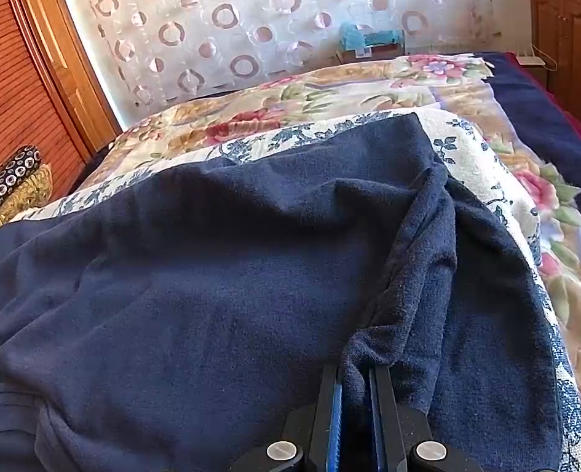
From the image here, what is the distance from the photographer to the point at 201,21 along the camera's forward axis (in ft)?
5.89

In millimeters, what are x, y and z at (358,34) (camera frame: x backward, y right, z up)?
(-1701, 292, 1013)

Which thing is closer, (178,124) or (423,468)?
(423,468)

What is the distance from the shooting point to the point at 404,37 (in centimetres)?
167.1

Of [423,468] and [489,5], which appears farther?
[489,5]

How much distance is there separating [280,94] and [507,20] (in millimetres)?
1296

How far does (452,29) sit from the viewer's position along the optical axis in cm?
162.6

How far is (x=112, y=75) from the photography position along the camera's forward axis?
2.03 m

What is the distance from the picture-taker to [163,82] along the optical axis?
2.06 m

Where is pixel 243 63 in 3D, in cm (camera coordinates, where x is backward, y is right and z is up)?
(-195.0, -28.2, 94.5)

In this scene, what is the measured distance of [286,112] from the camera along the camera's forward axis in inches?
47.04

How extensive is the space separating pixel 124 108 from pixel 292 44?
1125 millimetres

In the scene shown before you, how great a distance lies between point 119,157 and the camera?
1336mm

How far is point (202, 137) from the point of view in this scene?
1.25m

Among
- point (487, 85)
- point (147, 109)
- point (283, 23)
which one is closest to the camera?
point (487, 85)

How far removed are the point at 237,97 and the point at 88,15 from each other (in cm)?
133.1

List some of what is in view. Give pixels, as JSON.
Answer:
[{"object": "bed", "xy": [550, 160]}]

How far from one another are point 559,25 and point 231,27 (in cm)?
159.4
